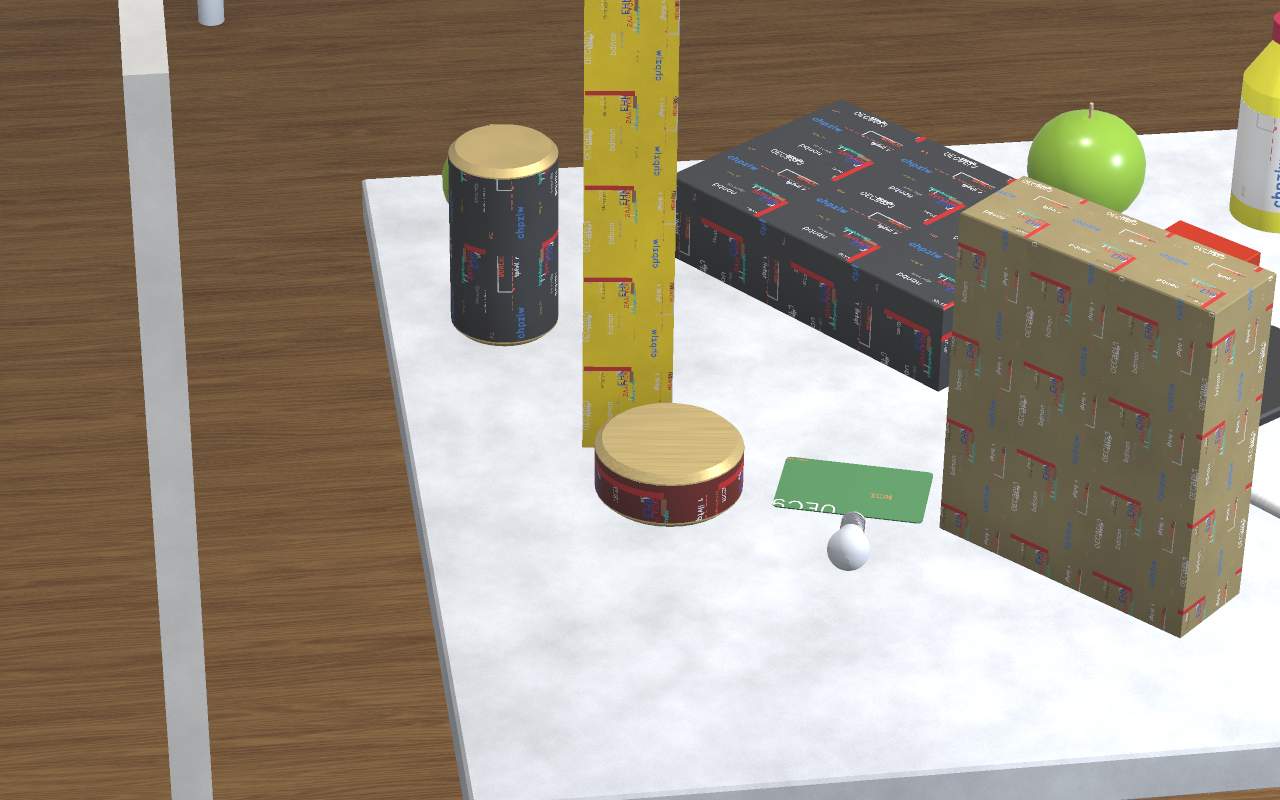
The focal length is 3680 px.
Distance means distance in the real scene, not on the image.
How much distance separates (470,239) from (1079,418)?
0.425 metres

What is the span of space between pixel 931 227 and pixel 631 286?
0.254m

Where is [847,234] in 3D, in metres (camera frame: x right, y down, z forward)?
(0.127, -0.101, 2.247)

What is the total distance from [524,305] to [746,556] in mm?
262

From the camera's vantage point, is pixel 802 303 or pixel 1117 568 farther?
pixel 802 303

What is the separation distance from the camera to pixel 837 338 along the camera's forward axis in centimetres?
225.0

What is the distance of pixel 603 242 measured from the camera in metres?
2.071

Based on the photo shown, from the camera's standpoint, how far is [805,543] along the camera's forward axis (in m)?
2.059

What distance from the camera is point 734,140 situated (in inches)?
149.34

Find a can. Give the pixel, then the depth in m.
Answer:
(503, 234), 2.196 m

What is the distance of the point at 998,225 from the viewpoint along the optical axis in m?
1.956

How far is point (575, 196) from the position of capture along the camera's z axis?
240.7 cm

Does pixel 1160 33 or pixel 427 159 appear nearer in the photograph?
pixel 427 159

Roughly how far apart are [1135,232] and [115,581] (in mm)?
1361

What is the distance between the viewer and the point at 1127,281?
190.9cm

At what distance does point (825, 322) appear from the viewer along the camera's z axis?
88.69 inches

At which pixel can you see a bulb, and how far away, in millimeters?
(849, 543), 2022 millimeters

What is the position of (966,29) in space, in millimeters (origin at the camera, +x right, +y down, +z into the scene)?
(358, -406, 4026)

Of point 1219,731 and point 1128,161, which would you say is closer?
point 1219,731
